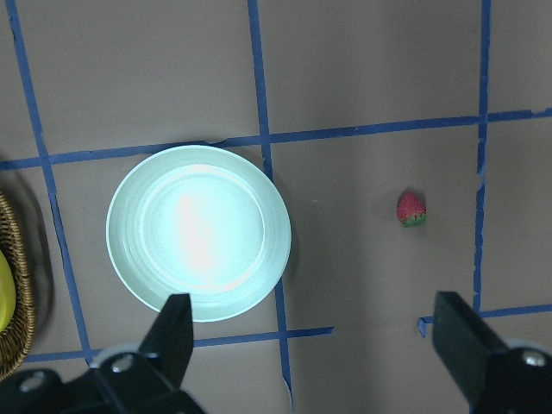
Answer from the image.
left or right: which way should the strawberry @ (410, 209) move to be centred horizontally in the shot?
left
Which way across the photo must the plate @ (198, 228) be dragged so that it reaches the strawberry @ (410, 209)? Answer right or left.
right
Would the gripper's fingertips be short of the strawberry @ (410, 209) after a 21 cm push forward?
Yes
